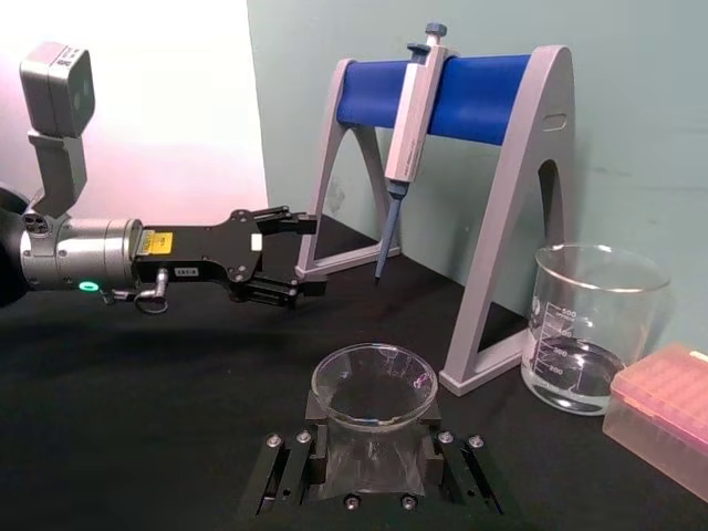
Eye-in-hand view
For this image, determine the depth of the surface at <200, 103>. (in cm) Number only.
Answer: 96.1
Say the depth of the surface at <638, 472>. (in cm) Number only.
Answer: 29.8
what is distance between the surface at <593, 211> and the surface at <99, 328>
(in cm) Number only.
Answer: 52.3
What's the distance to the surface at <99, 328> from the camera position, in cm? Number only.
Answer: 48.0
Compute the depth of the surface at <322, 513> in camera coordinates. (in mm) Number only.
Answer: 101
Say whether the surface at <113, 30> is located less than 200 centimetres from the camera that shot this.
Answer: yes
